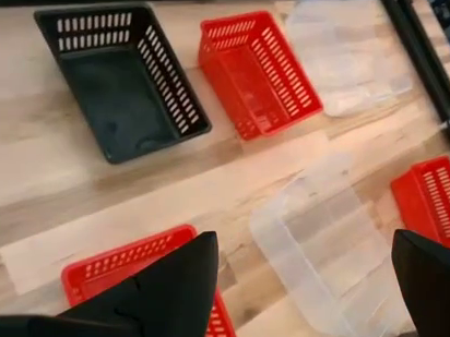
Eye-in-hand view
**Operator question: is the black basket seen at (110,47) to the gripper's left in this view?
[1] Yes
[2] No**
1

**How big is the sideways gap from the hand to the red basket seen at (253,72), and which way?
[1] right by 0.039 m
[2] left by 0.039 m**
2

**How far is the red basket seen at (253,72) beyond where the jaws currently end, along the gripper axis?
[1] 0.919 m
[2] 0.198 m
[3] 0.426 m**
3

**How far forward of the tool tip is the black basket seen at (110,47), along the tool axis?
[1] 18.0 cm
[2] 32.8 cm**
2

